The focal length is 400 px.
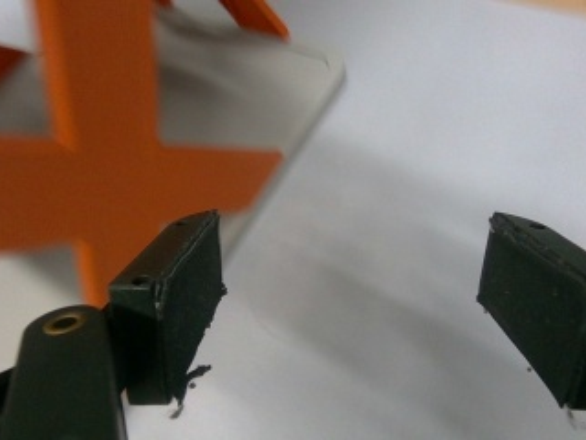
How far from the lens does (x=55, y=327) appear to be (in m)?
0.07

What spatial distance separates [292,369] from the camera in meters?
0.17

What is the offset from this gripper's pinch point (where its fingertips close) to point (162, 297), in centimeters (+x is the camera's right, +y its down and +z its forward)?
(-3.7, 0.7, -4.3)

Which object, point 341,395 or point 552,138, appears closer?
point 341,395

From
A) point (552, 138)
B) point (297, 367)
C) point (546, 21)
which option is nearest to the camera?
point (297, 367)

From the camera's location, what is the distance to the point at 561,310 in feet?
0.23

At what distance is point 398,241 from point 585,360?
12.4 centimetres

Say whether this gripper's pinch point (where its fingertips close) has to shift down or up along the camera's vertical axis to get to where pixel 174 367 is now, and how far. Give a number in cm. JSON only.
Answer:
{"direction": "down", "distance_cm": 2.1}

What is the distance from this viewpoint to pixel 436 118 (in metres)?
0.21

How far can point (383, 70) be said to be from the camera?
9.26 inches

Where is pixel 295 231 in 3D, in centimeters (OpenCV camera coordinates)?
(0.2, 0.6, 20.2)

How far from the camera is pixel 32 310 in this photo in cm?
20.4

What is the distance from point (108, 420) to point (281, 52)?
23.3 centimetres

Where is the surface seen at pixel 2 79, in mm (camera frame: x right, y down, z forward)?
(-204, -99, 289)

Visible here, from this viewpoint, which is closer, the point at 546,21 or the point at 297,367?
the point at 297,367

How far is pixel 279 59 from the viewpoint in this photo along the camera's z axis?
0.24 m

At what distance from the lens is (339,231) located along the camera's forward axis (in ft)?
0.65

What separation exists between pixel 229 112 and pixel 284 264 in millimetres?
98

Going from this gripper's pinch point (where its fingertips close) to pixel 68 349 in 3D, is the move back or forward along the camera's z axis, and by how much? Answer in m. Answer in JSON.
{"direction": "back", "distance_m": 0.050}

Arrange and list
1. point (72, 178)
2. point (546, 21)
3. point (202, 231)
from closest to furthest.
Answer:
point (202, 231), point (72, 178), point (546, 21)

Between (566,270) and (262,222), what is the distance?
152mm

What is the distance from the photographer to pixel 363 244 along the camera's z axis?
19.2 centimetres

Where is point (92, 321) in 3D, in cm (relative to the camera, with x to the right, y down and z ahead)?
(-3.3, 1.7, 6.8)

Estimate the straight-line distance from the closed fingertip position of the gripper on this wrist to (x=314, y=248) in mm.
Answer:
85

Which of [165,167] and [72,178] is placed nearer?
[72,178]

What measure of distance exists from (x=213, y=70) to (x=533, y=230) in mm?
216

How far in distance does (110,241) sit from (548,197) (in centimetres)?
19.0
